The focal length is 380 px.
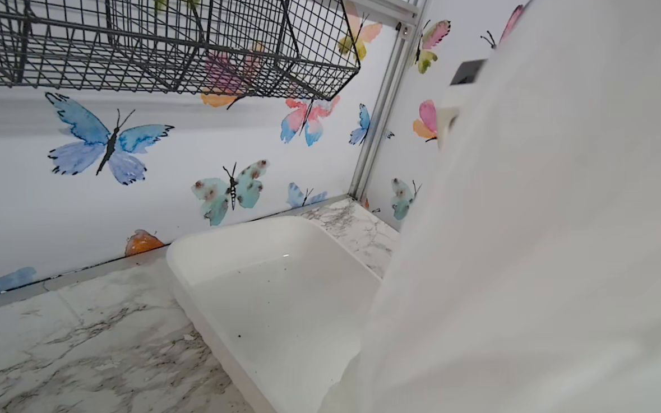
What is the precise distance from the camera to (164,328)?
0.477 meters

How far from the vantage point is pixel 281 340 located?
505mm

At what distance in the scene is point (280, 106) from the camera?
689 millimetres

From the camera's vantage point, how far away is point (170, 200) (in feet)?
1.987

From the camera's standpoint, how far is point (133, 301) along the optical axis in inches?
19.67

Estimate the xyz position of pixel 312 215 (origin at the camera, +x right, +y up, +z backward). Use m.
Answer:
(-0.033, -0.022, -0.806)

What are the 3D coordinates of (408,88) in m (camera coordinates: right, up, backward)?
(0.184, 0.248, -0.872)

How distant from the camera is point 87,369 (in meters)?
0.413

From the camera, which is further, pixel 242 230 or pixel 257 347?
pixel 242 230

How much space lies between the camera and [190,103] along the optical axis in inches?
22.21

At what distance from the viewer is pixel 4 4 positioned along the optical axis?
1.235 ft

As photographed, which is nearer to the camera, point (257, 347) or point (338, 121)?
point (257, 347)

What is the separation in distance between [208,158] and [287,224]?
152 millimetres

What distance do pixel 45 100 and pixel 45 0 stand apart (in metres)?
0.094

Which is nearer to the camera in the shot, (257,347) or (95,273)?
(257,347)

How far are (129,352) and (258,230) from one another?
0.747ft

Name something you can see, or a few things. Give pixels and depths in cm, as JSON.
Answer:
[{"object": "white tray", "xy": [277, 298], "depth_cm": 56.9}]

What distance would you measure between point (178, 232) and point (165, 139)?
15.1 cm
